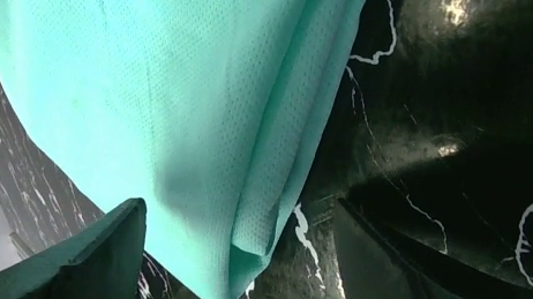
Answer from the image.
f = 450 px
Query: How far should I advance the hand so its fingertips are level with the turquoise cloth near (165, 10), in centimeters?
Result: 3.1 cm.
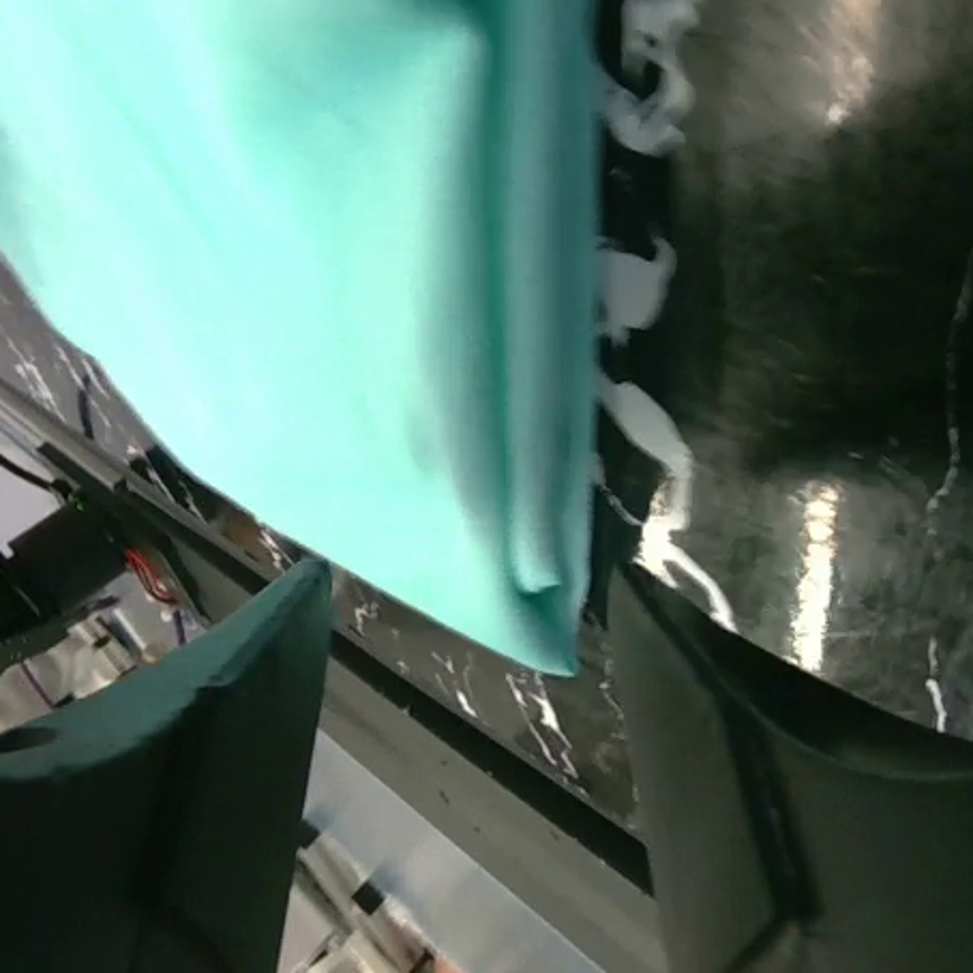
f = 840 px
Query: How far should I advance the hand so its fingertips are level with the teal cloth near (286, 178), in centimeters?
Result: 4.0 cm.
